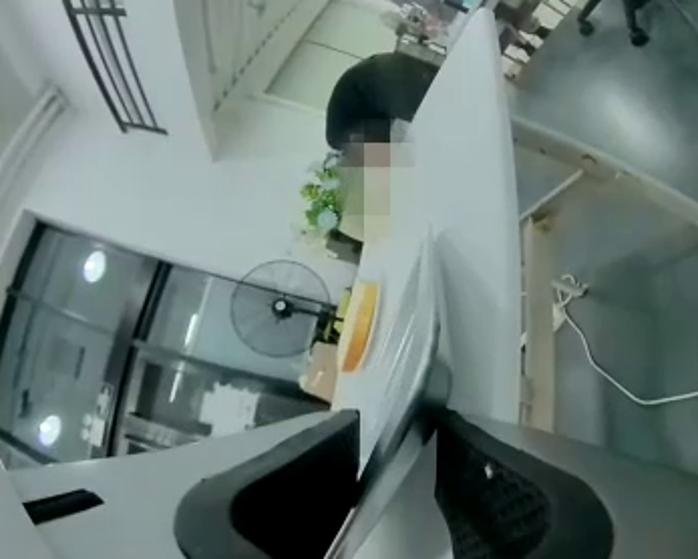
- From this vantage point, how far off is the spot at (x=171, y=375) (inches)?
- Its depth is about 113.0 inches.
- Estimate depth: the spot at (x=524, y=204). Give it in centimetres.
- 134.0 centimetres.
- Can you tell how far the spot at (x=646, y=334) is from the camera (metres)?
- 0.563 metres.
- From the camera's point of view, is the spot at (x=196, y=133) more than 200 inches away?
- No
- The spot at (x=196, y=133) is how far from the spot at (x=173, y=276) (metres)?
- Just about 1.494 metres.
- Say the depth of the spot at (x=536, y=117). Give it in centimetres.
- About 128.2 centimetres from the camera.
